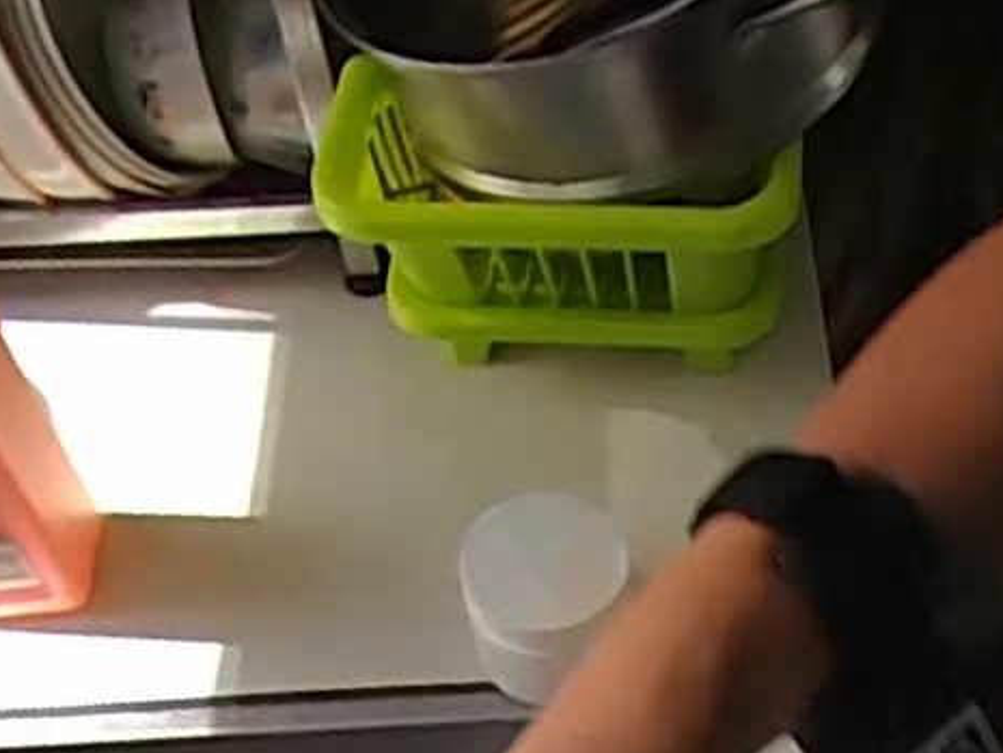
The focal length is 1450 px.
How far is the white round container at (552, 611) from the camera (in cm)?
73.3
